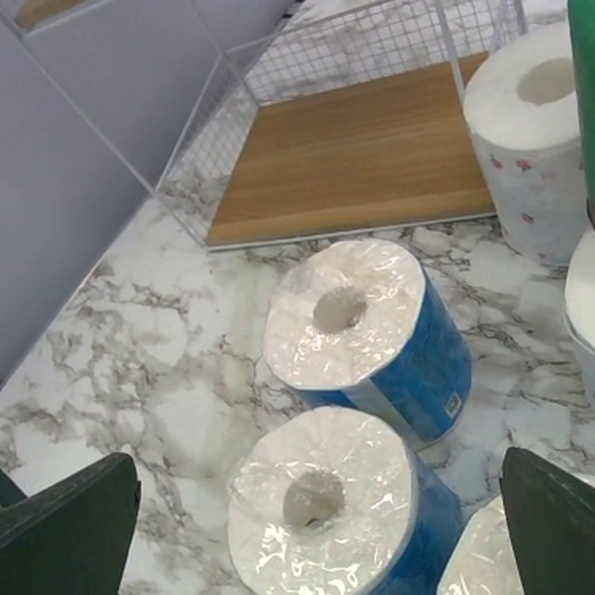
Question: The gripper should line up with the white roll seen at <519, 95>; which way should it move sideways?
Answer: right

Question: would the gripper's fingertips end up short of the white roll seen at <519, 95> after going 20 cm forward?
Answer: yes

